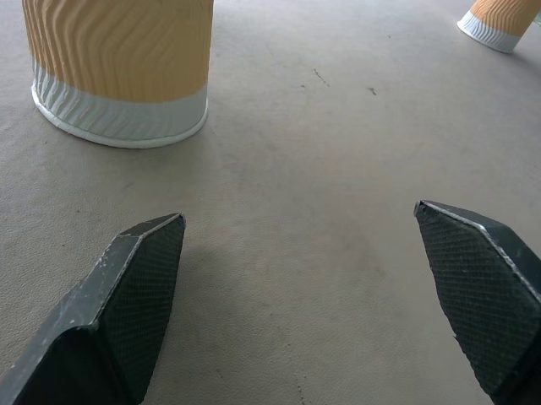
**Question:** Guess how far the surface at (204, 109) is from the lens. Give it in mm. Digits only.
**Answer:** 147

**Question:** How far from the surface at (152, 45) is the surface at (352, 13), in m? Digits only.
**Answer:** 0.275

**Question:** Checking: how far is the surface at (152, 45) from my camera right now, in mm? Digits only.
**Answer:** 105

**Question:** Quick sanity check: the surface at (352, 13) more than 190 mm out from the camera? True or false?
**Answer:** true

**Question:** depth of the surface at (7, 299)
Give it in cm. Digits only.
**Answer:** 8.4

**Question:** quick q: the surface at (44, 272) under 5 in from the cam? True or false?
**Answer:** true

